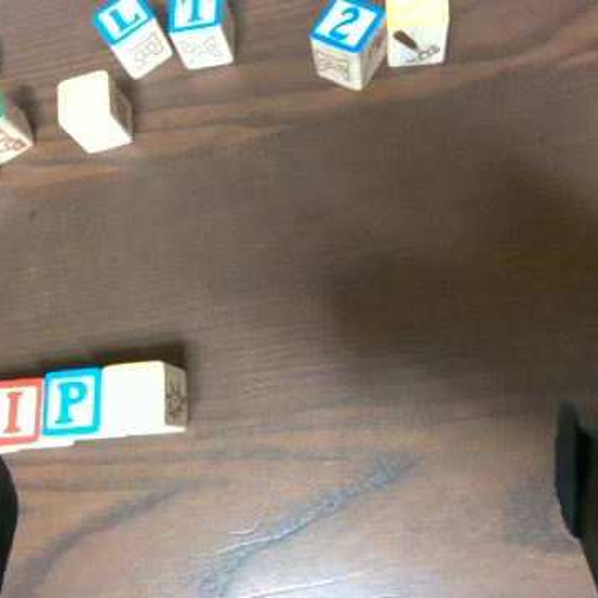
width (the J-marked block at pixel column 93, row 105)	4.1 cm.
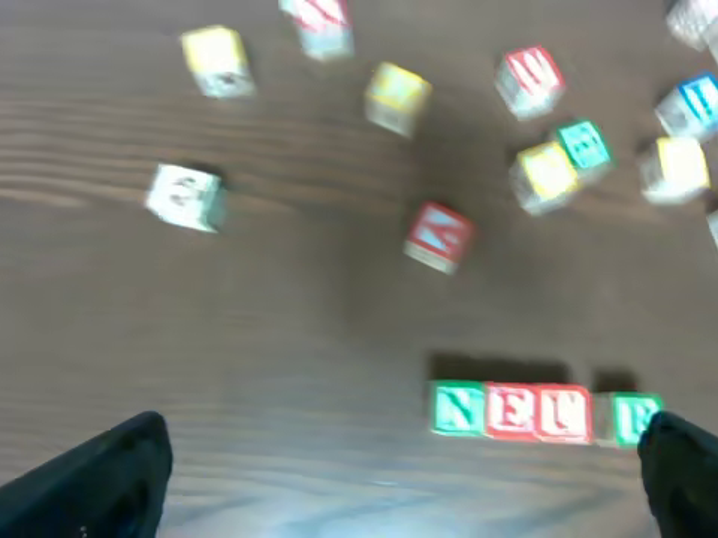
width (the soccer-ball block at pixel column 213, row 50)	3.6 cm.
